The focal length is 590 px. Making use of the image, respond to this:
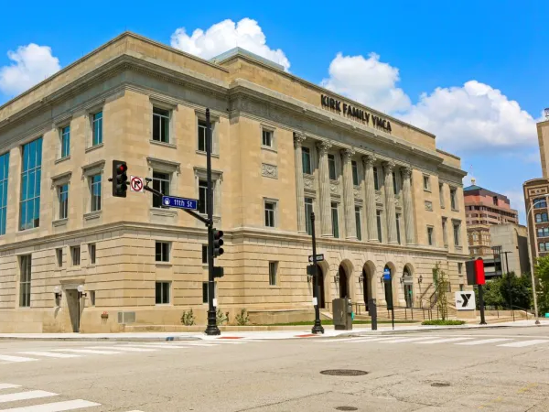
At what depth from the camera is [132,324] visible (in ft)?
110

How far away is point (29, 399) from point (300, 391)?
177 inches

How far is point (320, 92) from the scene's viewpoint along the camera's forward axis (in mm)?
50355

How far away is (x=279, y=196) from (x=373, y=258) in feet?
42.8

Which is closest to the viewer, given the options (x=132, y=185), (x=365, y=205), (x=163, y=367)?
(x=163, y=367)

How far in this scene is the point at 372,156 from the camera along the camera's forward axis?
5459cm

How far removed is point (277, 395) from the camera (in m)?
9.74

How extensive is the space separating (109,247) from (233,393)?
26.9 m

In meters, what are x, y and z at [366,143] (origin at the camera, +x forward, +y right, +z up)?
(54.30, 8.35, 5.72)

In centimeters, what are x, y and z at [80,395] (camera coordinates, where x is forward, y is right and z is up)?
(974, -328, -320)

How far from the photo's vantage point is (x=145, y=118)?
36.9m

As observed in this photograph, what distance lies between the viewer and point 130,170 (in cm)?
3542

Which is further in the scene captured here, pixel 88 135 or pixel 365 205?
pixel 365 205

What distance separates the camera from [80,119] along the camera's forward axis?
129ft

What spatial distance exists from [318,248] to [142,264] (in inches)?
647

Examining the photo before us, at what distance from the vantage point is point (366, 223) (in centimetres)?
5366

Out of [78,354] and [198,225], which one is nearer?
[78,354]

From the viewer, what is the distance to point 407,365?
13742 mm

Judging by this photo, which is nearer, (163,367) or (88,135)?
(163,367)

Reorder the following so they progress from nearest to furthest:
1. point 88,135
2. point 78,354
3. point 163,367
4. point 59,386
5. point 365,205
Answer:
point 59,386 < point 163,367 < point 78,354 < point 88,135 < point 365,205

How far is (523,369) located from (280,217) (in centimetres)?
3103

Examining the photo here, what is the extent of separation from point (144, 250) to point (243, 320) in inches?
338

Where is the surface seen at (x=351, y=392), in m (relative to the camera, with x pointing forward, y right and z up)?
(10.07, 1.30, -3.16)
